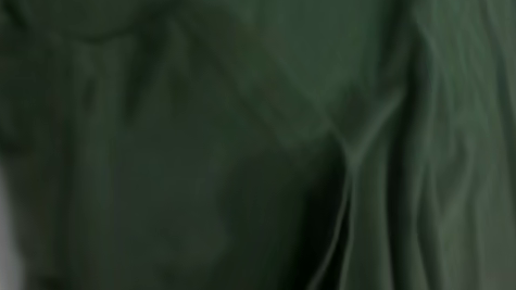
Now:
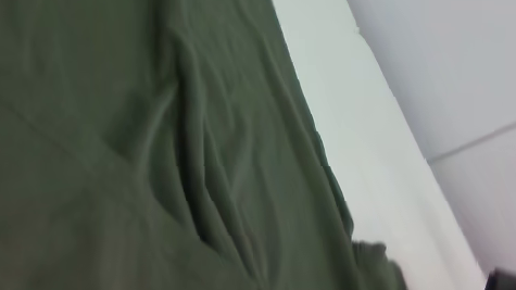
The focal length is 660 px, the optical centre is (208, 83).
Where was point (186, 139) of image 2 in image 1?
[402, 159]
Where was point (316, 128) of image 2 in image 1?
out of view
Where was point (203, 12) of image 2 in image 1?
[445, 9]
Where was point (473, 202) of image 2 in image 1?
out of view
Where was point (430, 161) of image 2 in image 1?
out of view
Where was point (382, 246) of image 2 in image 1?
out of view
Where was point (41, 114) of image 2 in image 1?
[251, 88]
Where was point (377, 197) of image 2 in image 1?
out of view
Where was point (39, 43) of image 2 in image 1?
[265, 2]
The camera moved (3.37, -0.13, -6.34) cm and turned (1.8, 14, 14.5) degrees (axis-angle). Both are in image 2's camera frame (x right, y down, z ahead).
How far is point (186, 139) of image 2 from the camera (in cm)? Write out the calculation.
In image 1: (402, 159)
Lens distortion: small
Without the rotation = (402, 159) rotated by (-1.8, -14, -14.5) degrees = (252, 147)
Shift in x = 252 - 186 = 66 px
Pixels from centre = 252 - 208 = 44 px
Depth = (focal length · move right - pixels from centre · move ahead) / shift = (660 · 3.37 - 44 · (-6.34)) / 66 = (2224.2 - (-278.96)) / 66 = 2503.16 / 66 = 37.9 cm
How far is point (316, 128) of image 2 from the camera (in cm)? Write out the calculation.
In image 1: out of view, so can't triangulate
Estimated depth ≈ 58.7 cm
